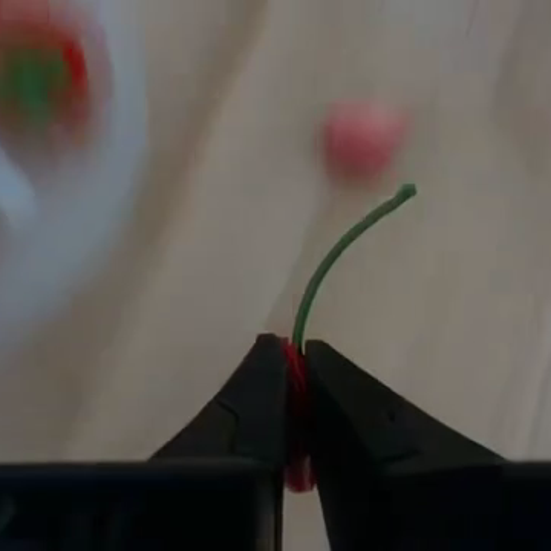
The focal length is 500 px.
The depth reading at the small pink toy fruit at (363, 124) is 17.7 centimeters.
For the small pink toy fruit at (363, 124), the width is 2.9 centimeters.
